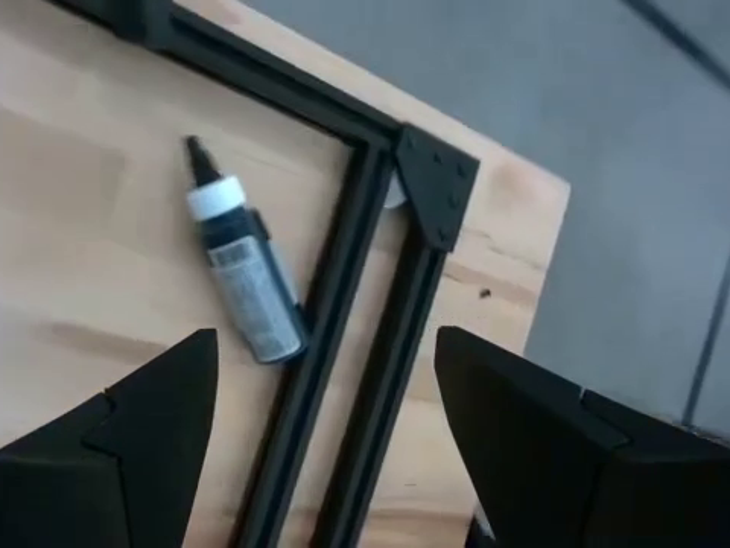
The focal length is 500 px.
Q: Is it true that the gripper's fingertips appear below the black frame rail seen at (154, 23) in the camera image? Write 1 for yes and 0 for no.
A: 1
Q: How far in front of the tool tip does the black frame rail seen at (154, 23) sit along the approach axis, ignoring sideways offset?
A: 14.9 cm
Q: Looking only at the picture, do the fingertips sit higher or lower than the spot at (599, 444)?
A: higher
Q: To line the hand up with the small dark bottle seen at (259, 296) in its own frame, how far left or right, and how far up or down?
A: left by 2.8 cm and down by 4.3 cm
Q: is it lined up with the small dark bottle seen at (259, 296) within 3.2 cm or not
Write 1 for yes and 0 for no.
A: 0
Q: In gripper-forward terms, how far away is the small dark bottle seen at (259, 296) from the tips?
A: 13.2 cm
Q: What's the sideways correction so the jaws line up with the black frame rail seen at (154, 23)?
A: left by 7.4 cm
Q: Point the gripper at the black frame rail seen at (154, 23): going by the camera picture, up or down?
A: up
